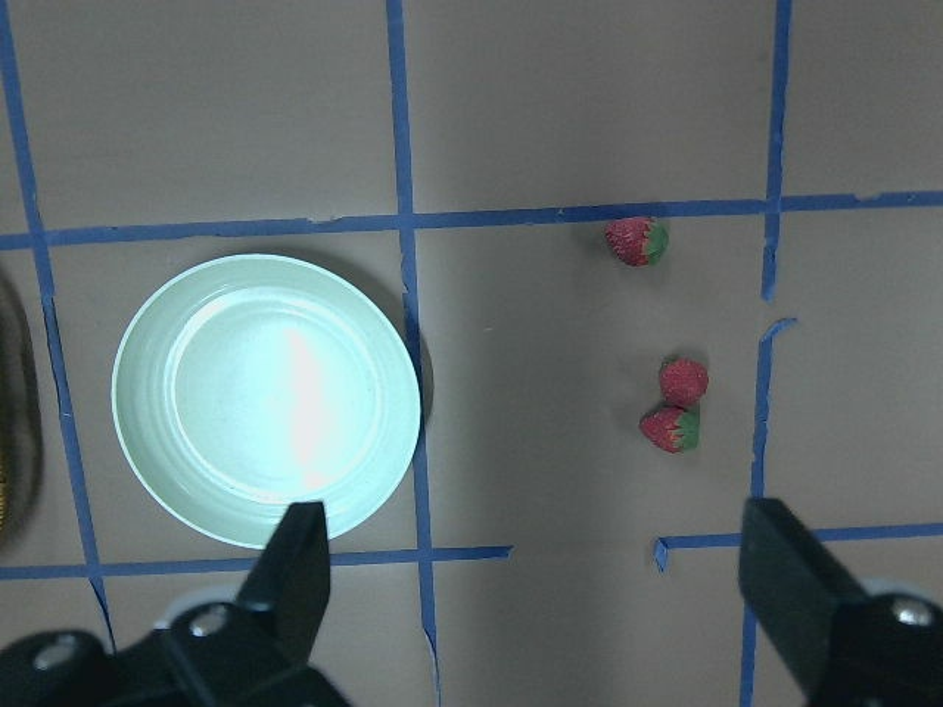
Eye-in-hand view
Exercise: find the lateral displacement from the fingertips to the red strawberry near (637, 239). Tell me briefly. -> It comes to 76 millimetres to the right.
how far till the fingertips are even with the red strawberry near (637, 239)
Tell me briefly. -> Looks like 278 millimetres.
In the wrist-mounted camera's picture, how far above or below the tool's aim does the red strawberry near (637, 239) appear? Tell me briefly. -> Move 51 millimetres up.
